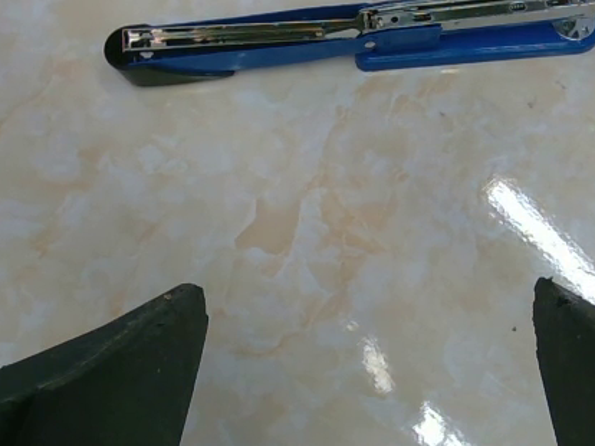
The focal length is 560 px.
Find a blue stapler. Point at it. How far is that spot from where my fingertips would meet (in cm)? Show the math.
Where the fingertips would meet: pixel (365, 297), depth ≈ 14.9 cm
Blue stapler: pixel (545, 22), depth ≈ 33.2 cm
Forward = object depth − fingertip depth = 33.2 − 14.9 = 18.3 cm
Right of the fingertips ≈ 10.8 cm
Down from the fingertips ≈ -14.0 cm
Total distance = √(forward² + right² + down²) = √(18.3² + 10.8² + (-14.0)²) = 25.4 cm
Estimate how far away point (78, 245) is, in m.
0.305
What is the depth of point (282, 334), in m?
0.299
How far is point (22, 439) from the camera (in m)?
0.073
